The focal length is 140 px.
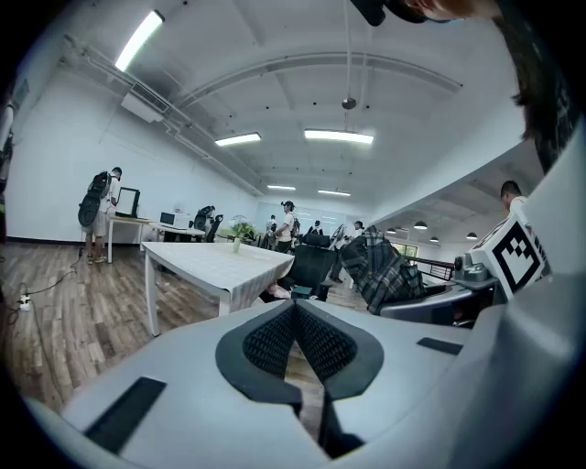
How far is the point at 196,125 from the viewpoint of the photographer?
2.375m

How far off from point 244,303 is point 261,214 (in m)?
7.018

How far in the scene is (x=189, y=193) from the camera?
3858 millimetres

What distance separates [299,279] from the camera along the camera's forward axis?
5.331ft

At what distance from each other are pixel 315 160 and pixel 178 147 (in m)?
4.709

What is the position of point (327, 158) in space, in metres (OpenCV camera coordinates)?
(1.211, -2.806, 4.618)

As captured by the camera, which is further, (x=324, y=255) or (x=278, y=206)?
(x=278, y=206)

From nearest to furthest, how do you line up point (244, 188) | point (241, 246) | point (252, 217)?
point (241, 246), point (244, 188), point (252, 217)

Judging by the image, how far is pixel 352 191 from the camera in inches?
255.46

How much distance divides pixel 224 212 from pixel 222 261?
221.59 inches

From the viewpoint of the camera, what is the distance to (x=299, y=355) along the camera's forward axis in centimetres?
117.0

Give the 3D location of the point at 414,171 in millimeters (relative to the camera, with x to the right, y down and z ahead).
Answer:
(3037, -1590, 2670)

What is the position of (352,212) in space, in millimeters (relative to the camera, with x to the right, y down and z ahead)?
(2819, -1049, 6411)

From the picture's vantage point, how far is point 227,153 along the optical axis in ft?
15.205

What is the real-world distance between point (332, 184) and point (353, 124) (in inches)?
153.31

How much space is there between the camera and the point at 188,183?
3.701 meters

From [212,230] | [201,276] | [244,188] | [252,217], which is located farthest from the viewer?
[252,217]

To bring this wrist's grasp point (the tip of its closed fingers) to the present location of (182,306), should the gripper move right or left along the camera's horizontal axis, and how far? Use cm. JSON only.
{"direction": "left", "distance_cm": 134.6}

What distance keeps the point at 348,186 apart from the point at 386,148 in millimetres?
3290

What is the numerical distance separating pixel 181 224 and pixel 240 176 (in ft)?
14.678

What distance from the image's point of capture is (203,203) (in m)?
4.519

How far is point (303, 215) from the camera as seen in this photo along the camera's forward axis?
22.346ft

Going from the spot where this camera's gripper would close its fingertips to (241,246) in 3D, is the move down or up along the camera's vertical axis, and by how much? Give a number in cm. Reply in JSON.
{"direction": "down", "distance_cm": 9.5}

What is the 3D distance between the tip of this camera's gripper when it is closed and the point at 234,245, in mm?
1239

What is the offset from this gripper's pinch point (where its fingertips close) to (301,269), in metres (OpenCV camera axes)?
(0.084, 0.385, 1.567)

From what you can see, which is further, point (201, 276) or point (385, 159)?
point (385, 159)
